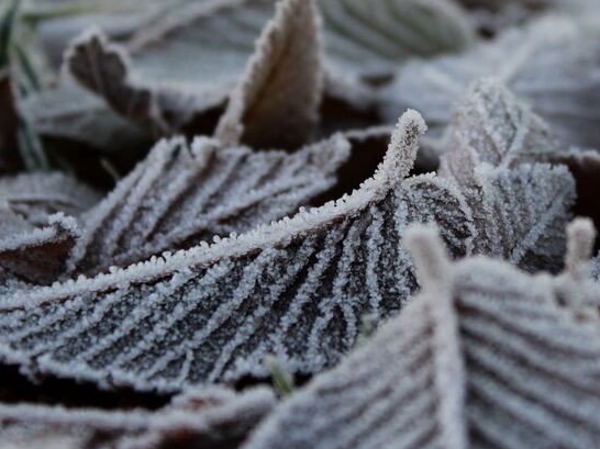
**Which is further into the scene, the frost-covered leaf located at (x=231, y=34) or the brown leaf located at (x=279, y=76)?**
the frost-covered leaf

